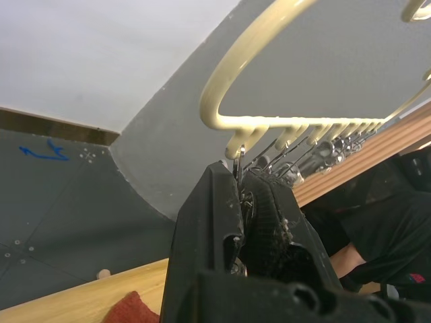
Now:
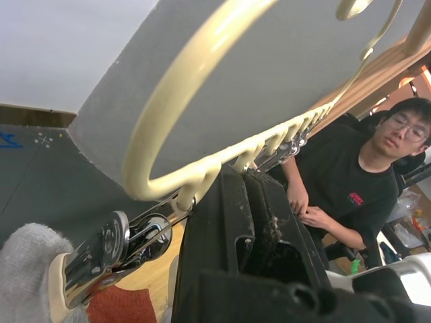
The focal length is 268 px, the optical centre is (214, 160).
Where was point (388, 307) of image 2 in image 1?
on the gripper
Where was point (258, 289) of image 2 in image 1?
on the gripper
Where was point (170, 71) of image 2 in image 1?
moved
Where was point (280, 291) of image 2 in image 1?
on the gripper
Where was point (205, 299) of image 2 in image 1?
on the gripper
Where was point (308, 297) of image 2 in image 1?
on the gripper
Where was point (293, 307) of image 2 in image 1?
on the gripper
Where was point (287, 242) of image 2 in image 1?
on the gripper
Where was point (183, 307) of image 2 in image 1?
on the gripper
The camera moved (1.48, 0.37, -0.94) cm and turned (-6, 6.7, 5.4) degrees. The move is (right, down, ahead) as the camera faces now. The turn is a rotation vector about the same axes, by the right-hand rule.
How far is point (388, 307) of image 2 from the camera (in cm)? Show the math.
Same point in image 1: it moves with the camera, so can't triangulate
Depth by eye ≈ 5.1 cm
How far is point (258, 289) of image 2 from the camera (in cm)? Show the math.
Same point in image 1: it moves with the camera, so can't triangulate
Depth by eye ≈ 5.1 cm
